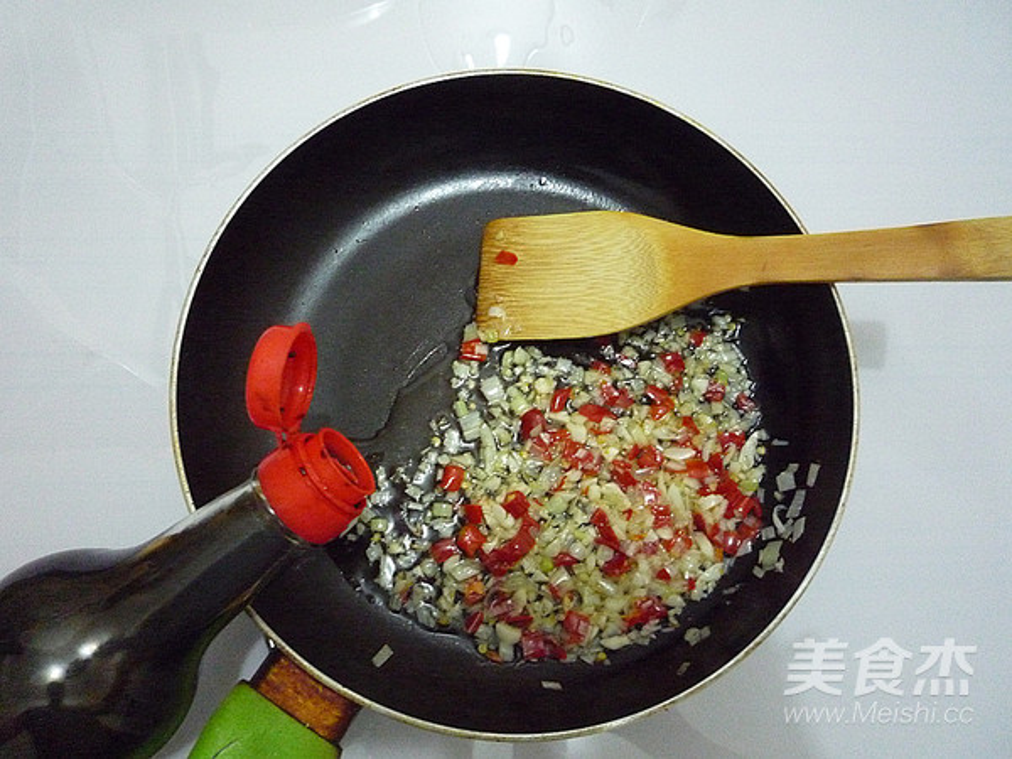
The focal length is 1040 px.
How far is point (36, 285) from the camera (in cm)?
43.8
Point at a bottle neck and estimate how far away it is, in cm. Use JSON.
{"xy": [213, 562], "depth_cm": 32.2}
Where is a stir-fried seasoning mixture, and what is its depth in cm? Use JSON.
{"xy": [574, 493], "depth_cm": 41.4}
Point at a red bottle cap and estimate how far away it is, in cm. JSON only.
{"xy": [302, 457], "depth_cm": 31.2}
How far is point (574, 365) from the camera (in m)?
0.43
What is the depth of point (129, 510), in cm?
41.7
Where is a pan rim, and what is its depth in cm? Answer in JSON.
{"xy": [599, 726], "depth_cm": 35.8}
